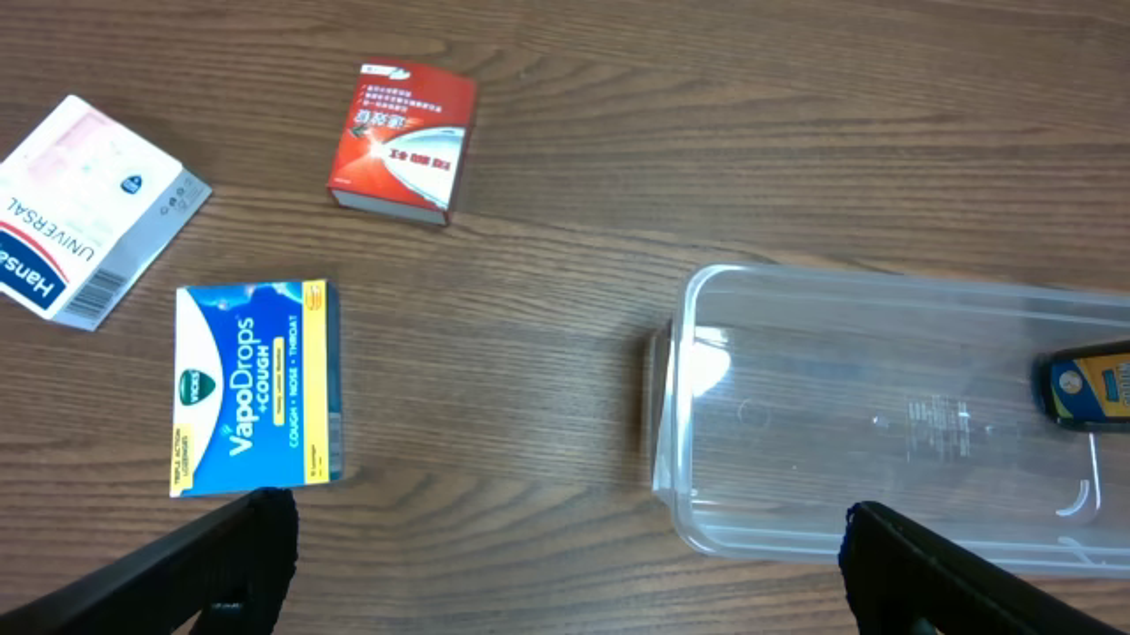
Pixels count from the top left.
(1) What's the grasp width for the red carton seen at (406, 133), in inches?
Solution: I'd estimate 2.8 inches.
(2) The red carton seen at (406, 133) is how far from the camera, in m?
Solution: 0.336 metres.
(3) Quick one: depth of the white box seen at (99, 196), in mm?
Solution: About 310 millimetres from the camera.
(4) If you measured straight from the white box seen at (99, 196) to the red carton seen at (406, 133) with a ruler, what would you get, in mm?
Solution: ~169 millimetres
